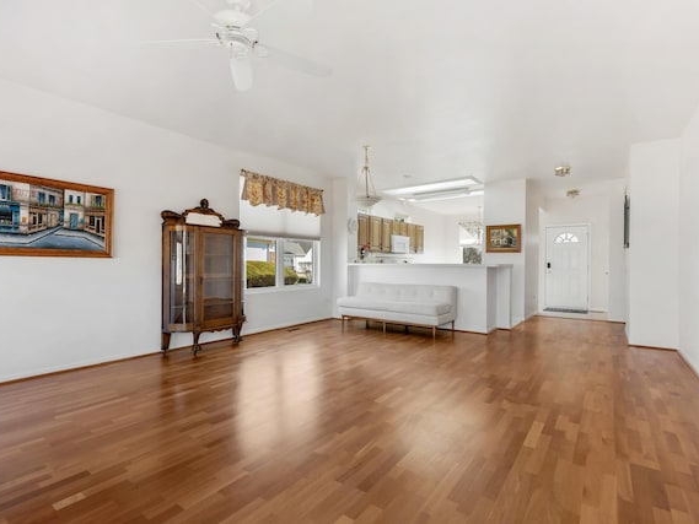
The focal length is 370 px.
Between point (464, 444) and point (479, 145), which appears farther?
point (479, 145)

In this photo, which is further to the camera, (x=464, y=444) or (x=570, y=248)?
(x=570, y=248)

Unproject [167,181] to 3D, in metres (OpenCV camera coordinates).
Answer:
(-2.23, -1.00, 4.56)

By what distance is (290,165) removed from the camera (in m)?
6.07

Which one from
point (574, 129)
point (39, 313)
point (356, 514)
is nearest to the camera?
point (356, 514)

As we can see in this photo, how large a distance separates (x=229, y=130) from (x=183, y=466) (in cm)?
373

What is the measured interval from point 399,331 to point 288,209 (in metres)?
2.73

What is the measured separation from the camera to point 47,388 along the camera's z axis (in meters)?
3.24

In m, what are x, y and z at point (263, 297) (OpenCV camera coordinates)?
(-1.34, 0.55, 5.76)

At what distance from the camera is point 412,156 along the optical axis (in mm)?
5365

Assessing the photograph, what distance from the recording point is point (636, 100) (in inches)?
135

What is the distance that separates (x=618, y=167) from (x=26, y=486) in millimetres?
7496

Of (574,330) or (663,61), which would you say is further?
(574,330)

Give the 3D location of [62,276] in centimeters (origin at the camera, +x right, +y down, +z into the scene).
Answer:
(-284, 15, 370)

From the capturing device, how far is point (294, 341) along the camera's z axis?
512cm

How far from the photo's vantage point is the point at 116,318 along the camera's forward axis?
4.11 m

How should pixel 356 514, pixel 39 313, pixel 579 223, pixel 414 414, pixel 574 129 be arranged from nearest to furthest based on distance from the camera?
pixel 356 514 < pixel 414 414 < pixel 39 313 < pixel 574 129 < pixel 579 223

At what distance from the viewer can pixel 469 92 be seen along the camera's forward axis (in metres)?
3.35

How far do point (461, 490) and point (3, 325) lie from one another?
400cm

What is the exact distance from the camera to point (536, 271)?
7.90 metres

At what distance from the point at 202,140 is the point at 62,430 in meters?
3.63

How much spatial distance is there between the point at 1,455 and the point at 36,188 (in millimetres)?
2472

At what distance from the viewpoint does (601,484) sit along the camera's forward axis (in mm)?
1815
